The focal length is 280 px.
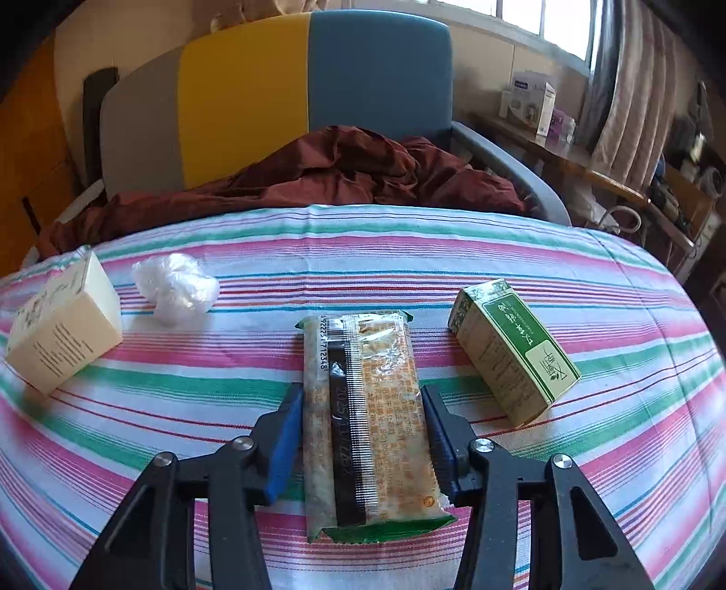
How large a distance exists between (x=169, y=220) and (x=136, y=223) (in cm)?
5.0

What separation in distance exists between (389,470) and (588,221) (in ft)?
2.738

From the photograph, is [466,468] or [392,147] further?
[392,147]

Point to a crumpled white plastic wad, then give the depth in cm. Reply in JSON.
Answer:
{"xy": [174, 285], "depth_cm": 13.3}

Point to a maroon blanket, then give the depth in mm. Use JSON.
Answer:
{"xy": [317, 177], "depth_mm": 326}

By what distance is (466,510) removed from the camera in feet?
0.299

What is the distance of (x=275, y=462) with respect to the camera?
7.2 cm

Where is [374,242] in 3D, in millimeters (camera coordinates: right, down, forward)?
(9, -55, 201)

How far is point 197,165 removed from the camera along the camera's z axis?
0.596 m

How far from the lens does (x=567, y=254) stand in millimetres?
210

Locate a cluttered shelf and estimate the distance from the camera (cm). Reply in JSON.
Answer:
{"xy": [566, 154], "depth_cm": 50.1}

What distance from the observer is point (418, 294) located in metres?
0.169

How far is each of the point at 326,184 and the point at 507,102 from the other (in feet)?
2.992

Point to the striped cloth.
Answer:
(590,454)

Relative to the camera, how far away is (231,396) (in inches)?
4.83

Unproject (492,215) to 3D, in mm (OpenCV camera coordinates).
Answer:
(131, -101, 243)

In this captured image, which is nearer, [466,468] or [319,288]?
[466,468]

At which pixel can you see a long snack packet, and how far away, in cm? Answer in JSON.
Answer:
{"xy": [367, 422], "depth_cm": 10.0}

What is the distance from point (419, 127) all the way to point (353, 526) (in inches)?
30.30

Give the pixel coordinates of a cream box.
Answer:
(63, 327)

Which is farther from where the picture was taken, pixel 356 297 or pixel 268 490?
pixel 356 297

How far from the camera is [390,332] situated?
12.9cm

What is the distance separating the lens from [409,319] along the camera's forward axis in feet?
0.502
